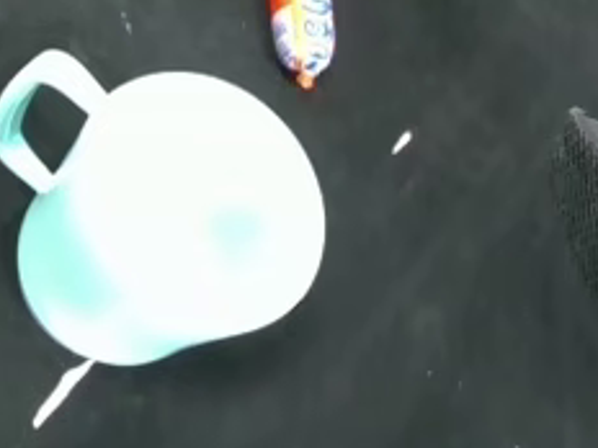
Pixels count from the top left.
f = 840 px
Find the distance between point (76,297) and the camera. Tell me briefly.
Roughly 255 millimetres from the viewpoint.
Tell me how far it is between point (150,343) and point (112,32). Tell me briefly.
Close to 147 millimetres.
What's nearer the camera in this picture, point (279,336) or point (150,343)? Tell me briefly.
Point (150,343), I think.
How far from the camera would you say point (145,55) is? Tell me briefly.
Roughly 348 millimetres.
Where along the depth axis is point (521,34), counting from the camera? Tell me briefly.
About 486 millimetres from the camera.
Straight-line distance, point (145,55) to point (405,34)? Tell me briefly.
Around 151 millimetres, point to point.
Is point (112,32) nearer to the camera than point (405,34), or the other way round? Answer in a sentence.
Point (112,32) is closer to the camera.
